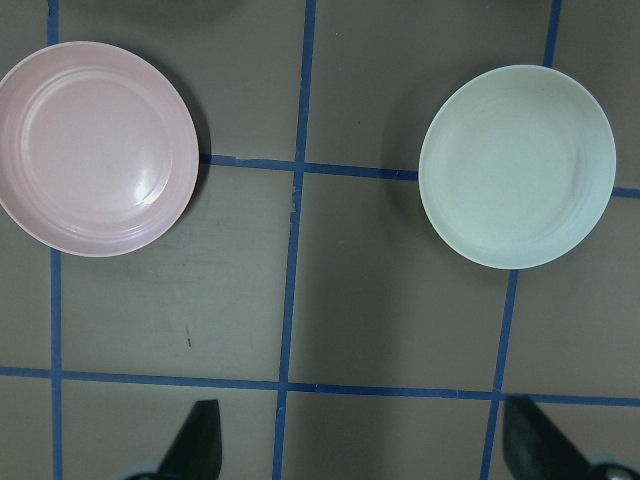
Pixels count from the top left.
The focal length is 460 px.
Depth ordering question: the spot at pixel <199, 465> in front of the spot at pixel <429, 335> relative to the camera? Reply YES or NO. YES
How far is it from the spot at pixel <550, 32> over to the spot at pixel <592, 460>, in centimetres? Approximately 48.6 cm
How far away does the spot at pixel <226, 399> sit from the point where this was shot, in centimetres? Approximately 51.2 cm
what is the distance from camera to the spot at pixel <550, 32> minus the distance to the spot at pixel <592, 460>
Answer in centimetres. Approximately -8.1 cm
